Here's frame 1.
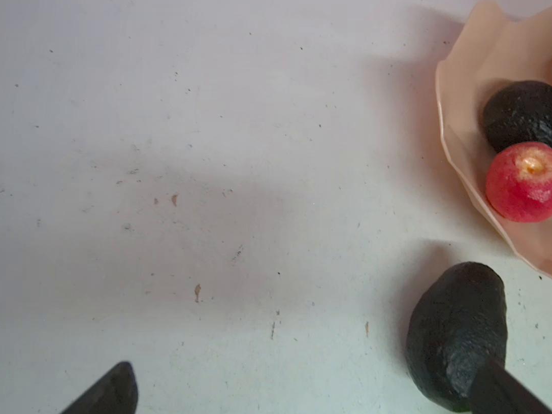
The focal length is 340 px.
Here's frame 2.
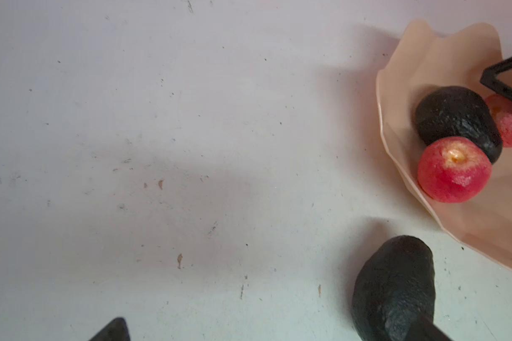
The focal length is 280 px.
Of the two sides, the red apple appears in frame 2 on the right.
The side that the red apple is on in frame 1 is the right.
